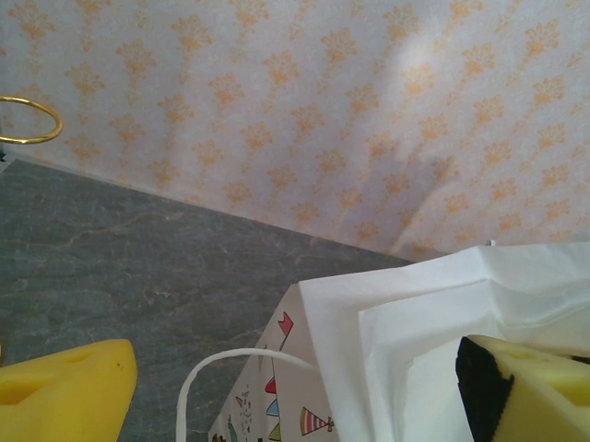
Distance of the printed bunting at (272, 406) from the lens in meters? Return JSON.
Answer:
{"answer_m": 0.25}
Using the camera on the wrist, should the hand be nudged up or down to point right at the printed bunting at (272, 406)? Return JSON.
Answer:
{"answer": "down"}
